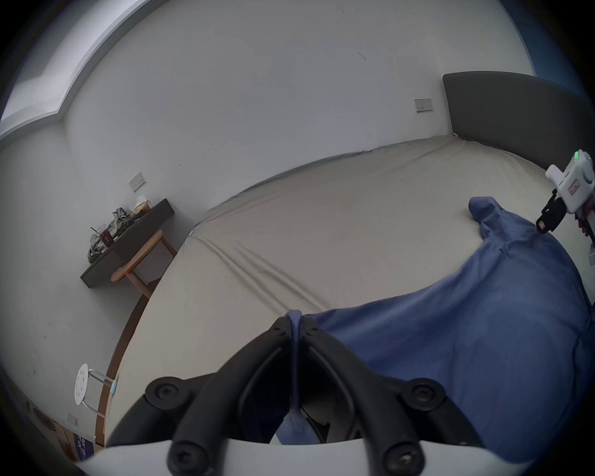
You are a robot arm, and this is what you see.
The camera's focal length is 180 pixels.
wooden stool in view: yes
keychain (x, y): not in frame
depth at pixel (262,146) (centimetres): 102.5
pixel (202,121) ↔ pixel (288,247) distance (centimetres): 102.1
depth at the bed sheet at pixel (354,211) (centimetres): 52.6
